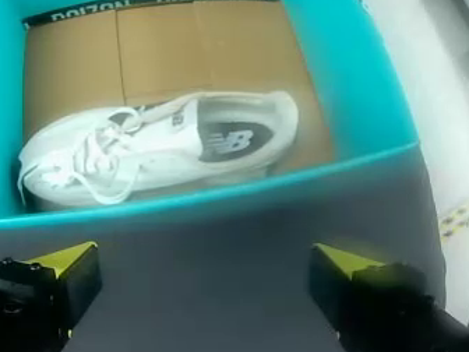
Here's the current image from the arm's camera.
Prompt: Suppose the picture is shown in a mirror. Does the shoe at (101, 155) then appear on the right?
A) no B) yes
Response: B

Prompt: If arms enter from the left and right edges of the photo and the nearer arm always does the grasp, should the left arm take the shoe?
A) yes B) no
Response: A

